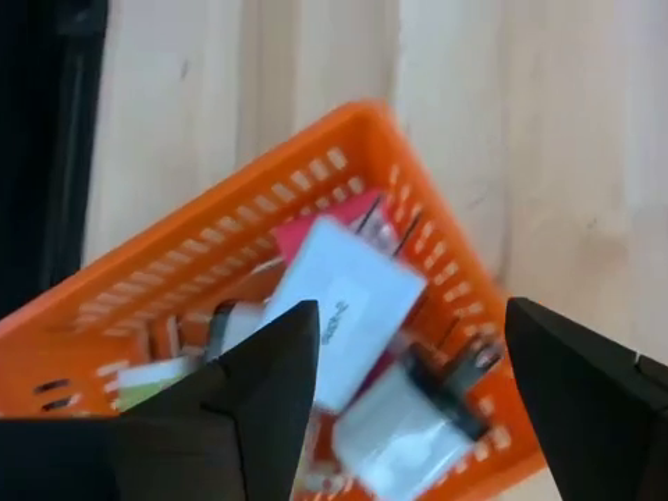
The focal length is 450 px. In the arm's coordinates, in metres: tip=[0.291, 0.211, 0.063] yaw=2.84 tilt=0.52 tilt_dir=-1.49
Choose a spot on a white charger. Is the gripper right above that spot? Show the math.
White charger: pixel (404, 416)
Spot straight below the gripper: (446, 315)
Offset right in the image ≈ -0.007 m
Offset up in the image ≈ -0.026 m
Image right, in the arm's axes = (cos(yaw), sin(yaw)) = (cos(2.84), sin(2.84)) = (-0.955, 0.297)
Image up, in the arm's axes = (-sin(yaw), cos(yaw)) = (-0.297, -0.955)
Move = offset right × image right + offset up × image up = -0.007 × (-0.955, 0.297) + (-0.026) × (-0.297, -0.955) = (0.014, 0.023) m
Goal = tip + move = (0.291, 0.211) + (0.014, 0.023) = (0.305, 0.234) m
Distance to move = √(0.014² + 0.023²) = 0.027 m
Lined up (within 0.02 m)? 0.027 ≥ 0.02, so no
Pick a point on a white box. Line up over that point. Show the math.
White box: pixel (341, 313)
Spot straight below the gripper: (446, 315)
Offset right in the image ≈ -0.027 m
Offset up in the image ≈ 0.002 m
Image right, in the arm's axes = (cos(yaw), sin(yaw)) = (cos(2.84), sin(2.84)) = (-0.955, 0.297)
Image up, in the arm's axes = (-sin(yaw), cos(yaw)) = (-0.297, -0.955)
Move = offset right × image right + offset up × image up = -0.027 × (-0.955, 0.297) + 0.002 × (-0.297, -0.955) = (0.025, -0.010) m
Goal = tip + move = (0.291, 0.211) + (0.025, -0.010) = (0.316, 0.201) m
Distance to move = √(0.025² + (-0.010)²) = 0.027 m
Lined up before moving (within 0.02 m)? 0.027 ≥ 0.02, so no
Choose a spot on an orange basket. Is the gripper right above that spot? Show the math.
Orange basket: pixel (103, 301)
Spot straight below the gripper: (446, 315)
Offset right in the image ≈ -0.115 m
Offset up in the image ≈ 0.005 m
Image right, in the arm's axes = (cos(yaw), sin(yaw)) = (cos(2.84), sin(2.84)) = (-0.955, 0.297)
Image up, in the arm's axes = (-sin(yaw), cos(yaw)) = (-0.297, -0.955)
Move = offset right × image right + offset up × image up = -0.115 × (-0.955, 0.297) + 0.005 × (-0.297, -0.955) = (0.108, -0.039) m
Goal = tip + move = (0.291, 0.211) + (0.108, -0.039) = (0.399, 0.172) m
Distance to move = √(0.108² + (-0.039)²) = 0.115 m
Lined up (within 0.02 m)? 0.115 ≥ 0.02, so no
